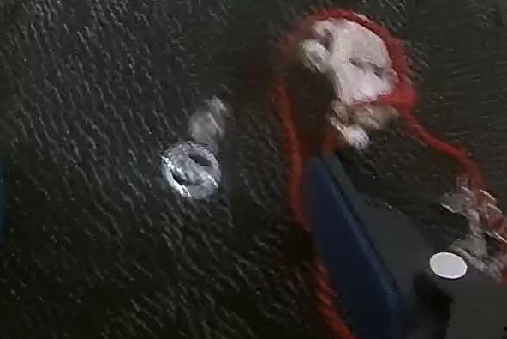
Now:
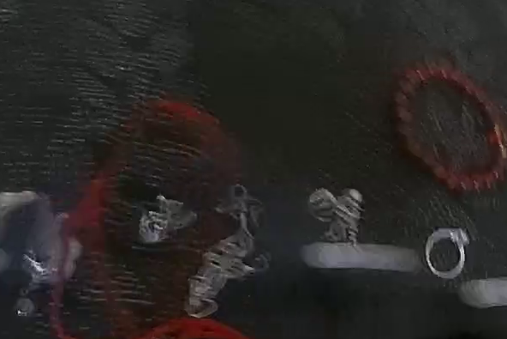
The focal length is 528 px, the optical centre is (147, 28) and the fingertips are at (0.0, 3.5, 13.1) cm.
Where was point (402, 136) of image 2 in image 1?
out of view
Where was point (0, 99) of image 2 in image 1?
[178, 56]
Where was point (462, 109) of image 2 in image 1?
out of view
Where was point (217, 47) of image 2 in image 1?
[434, 10]
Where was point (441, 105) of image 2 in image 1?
out of view
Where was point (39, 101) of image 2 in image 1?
[227, 63]
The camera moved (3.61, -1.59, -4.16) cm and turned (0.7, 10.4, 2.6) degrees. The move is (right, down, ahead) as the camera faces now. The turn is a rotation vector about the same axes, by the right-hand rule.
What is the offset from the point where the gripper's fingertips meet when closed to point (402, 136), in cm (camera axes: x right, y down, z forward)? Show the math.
Match in image 1: out of view, so can't triangulate
Estimated depth ≈ 20.0 cm
Right of the camera ≈ 10.7 cm
Down from the camera ≈ 4.5 cm
From the fingertips = (right, down, depth) - fingertips = (10.7, 4.5, 20.0) - (0.0, 3.5, 13.1) = (10.7, 1.0, 6.9) cm
Between the fingers? no
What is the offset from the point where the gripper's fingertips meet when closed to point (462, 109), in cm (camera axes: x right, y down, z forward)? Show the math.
Match in image 1: out of view, so can't triangulate
Estimated depth ≈ 21.6 cm
Right of the camera ≈ 14.9 cm
Down from the camera ≈ 3.8 cm
From the fingertips = (right, down, depth) - fingertips = (14.9, 3.8, 21.6) - (0.0, 3.5, 13.1) = (14.9, 0.3, 8.5) cm
Between the fingers? no
